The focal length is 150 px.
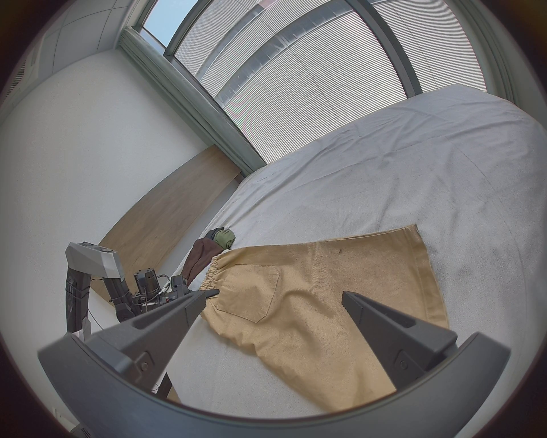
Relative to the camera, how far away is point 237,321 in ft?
0.845

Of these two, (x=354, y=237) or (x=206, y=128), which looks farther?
(x=206, y=128)

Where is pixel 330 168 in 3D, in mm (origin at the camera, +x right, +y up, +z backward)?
(212, 184, -505)

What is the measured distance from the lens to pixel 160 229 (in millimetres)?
833

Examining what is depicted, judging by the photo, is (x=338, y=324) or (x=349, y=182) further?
(x=349, y=182)

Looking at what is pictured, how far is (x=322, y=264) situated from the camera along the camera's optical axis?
24.9 centimetres

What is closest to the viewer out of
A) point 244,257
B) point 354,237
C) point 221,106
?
point 354,237

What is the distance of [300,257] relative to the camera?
28.8 cm

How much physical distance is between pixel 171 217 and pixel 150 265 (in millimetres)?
353

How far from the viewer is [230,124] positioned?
1.155m

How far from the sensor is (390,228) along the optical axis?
0.215 metres

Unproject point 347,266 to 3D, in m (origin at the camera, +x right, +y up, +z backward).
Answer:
(0.123, -0.078, -0.221)

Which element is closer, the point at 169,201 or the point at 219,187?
the point at 169,201

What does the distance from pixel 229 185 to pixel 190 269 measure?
3.167 feet

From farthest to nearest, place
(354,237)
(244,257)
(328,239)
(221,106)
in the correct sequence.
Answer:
(221,106) > (244,257) > (328,239) > (354,237)

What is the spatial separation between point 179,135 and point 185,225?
866 mm

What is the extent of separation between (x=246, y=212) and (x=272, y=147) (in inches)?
33.55

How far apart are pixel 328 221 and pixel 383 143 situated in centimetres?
37.2

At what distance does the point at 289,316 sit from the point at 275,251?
5.58 inches

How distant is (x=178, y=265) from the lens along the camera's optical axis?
0.867 metres

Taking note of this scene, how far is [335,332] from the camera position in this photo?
16.2cm

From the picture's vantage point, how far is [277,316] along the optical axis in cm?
22.7

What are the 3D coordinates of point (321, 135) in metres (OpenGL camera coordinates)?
(0.389, 0.673, -1.058)
